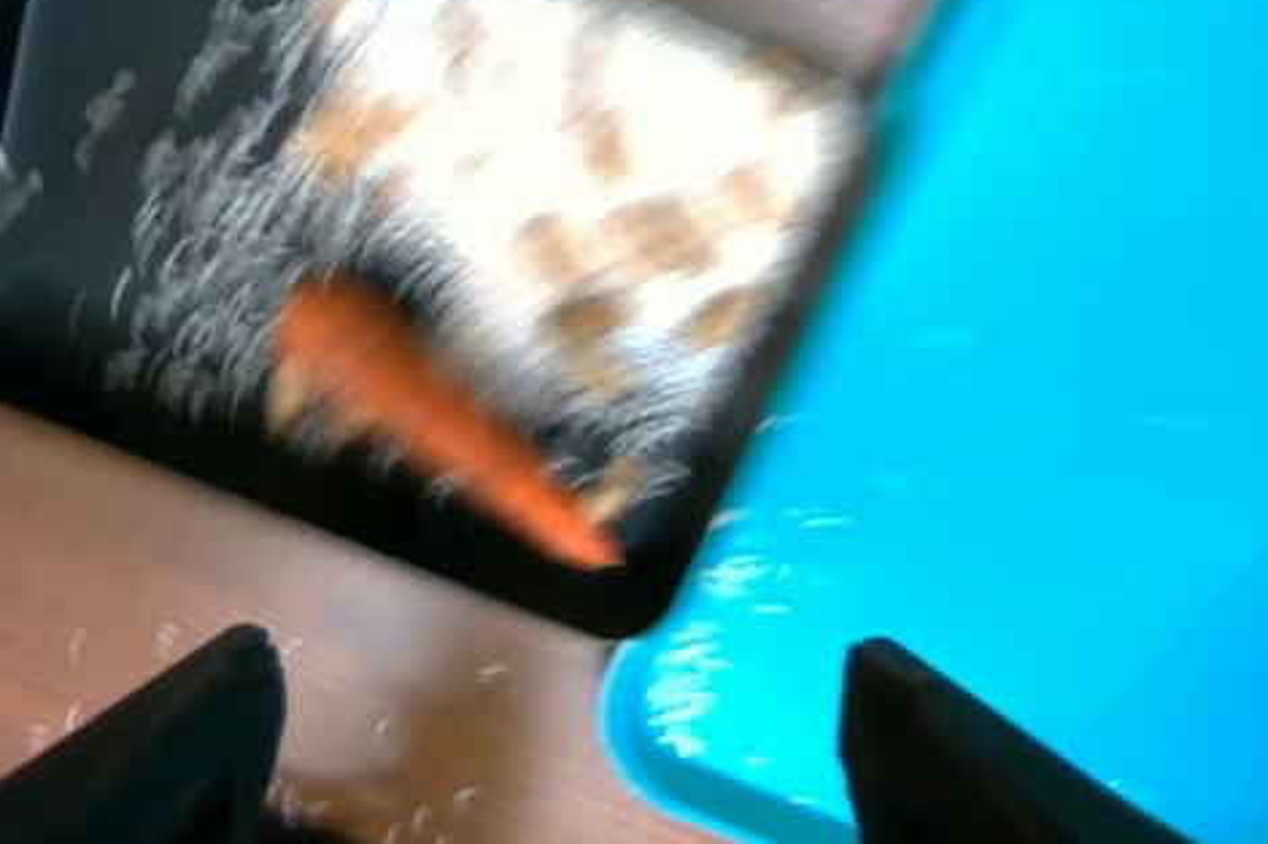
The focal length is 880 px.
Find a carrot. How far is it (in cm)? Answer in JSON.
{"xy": [341, 341], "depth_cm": 29.1}
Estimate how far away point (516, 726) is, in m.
0.335
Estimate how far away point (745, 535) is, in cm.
30.2
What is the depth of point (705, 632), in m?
0.314
